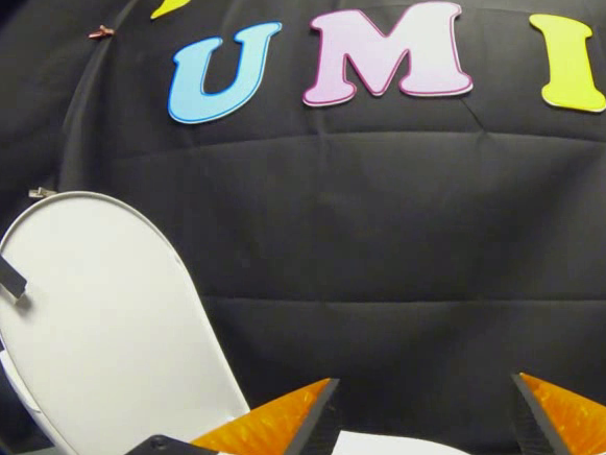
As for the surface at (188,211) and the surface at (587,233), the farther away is the surface at (188,211).
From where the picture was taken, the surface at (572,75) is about 0.512 m away.
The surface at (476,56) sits 0.590 m from the camera.
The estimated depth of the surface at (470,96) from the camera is 0.598 m.
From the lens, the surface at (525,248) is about 0.559 m away.
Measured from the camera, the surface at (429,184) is 0.629 m away.
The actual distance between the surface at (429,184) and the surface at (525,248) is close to 0.244 m.
